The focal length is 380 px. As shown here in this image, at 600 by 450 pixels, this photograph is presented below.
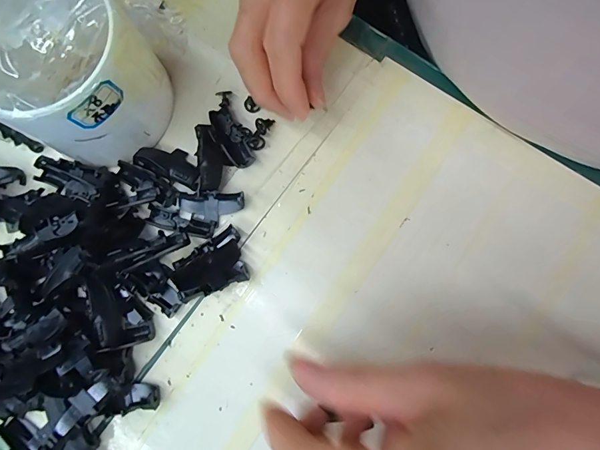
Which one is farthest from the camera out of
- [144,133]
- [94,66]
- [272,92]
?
[144,133]

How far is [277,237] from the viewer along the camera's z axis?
229 millimetres

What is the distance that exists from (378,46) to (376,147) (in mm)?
70

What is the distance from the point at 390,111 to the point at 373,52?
1.68 inches

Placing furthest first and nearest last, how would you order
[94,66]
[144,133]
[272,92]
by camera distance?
[144,133] → [272,92] → [94,66]

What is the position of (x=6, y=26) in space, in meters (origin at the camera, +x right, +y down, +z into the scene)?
(-0.144, -0.098, 0.182)

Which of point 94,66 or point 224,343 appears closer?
point 94,66

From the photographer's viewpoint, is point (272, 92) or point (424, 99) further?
point (424, 99)

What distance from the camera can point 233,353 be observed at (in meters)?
0.22

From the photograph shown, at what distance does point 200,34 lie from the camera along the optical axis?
25.4 cm

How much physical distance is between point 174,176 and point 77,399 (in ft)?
0.44

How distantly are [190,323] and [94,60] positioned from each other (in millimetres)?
148

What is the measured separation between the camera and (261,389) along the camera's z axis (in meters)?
0.21

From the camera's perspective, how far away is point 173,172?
0.23 meters

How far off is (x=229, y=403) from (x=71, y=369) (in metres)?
0.09

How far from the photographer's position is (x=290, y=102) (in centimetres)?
20.1

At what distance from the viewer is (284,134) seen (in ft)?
0.78

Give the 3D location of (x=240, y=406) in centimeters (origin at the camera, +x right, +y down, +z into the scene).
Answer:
(-3.4, 10.3, 21.3)

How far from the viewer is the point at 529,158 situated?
226 mm

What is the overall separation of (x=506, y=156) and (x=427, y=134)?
0.159 ft

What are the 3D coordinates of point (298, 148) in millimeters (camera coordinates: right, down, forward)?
(-1, -48, 237)

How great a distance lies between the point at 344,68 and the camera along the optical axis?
0.800ft
